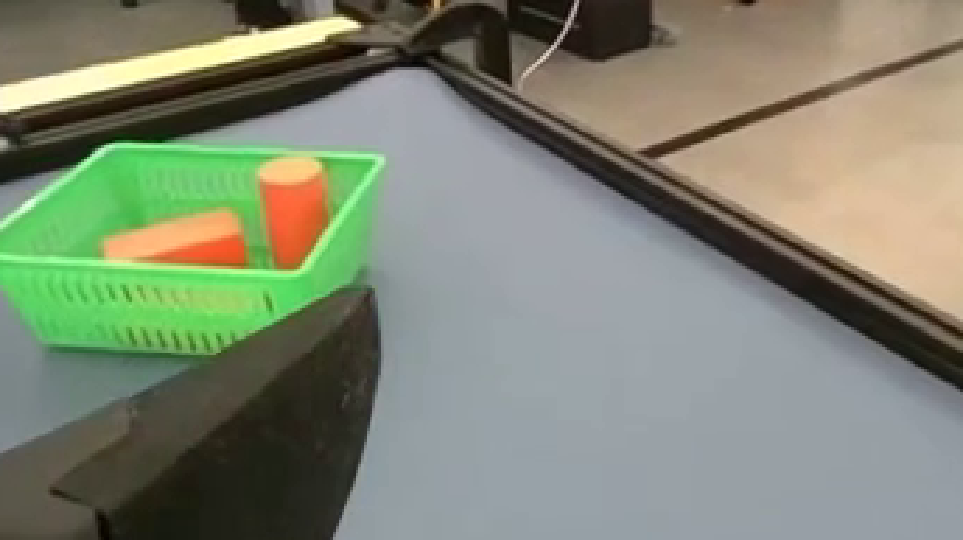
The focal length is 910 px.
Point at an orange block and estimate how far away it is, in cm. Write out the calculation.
Pixel: (200, 236)
Edge pixels: (113, 237), (242, 237)
Span in the image = 242 - 113 = 129 px
True span ~ 6.1 cm
Distance = focal length * true span / span in the image = 910 * 6.1 / 129 = 43.0 cm
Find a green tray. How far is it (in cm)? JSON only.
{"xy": [93, 303], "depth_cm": 38.1}
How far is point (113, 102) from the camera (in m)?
0.62
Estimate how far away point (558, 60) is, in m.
3.14
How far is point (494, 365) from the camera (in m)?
0.40
